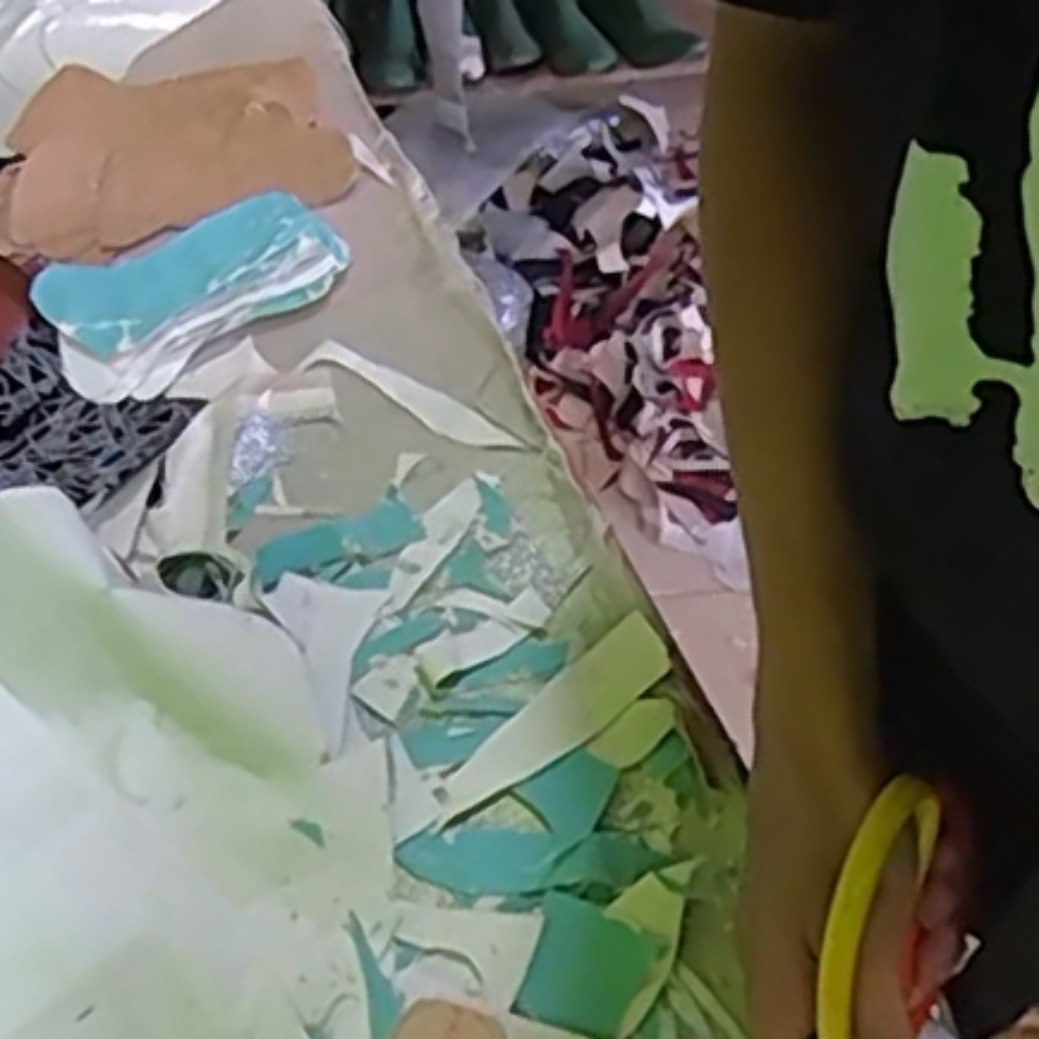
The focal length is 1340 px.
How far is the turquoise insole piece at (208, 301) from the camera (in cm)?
81.2
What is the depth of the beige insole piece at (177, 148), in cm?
88.1
